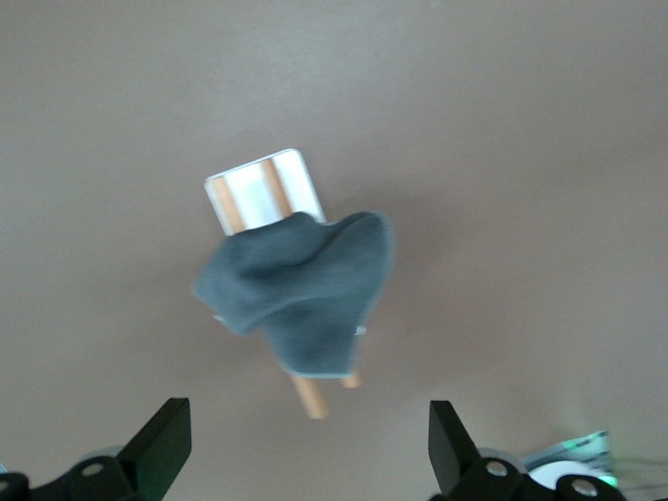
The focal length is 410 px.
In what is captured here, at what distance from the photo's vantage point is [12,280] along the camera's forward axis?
0.44m

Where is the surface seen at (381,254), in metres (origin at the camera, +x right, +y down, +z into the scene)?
(0.040, -0.001, 0.371)

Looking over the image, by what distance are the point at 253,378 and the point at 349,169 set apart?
282 mm

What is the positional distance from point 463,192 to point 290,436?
38.5 centimetres

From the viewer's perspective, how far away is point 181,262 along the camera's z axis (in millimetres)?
455

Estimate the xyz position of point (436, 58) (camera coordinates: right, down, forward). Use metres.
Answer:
(0.107, -0.210, 0.431)

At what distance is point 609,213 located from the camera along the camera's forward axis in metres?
0.51

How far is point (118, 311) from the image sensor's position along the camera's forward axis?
1.514 feet

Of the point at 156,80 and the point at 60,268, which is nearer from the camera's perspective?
the point at 156,80

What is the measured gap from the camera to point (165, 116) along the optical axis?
0.41m

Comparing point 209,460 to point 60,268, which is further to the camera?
point 209,460

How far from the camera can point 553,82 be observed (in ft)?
1.49

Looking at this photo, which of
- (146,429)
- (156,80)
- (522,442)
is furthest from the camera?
(522,442)

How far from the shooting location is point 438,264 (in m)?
0.50

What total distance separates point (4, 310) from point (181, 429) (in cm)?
43.6

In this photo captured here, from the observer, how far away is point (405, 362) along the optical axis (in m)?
0.53

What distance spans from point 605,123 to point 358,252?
35.5cm

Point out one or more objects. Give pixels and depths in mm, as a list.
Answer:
- cloth [296,288]: 342 mm
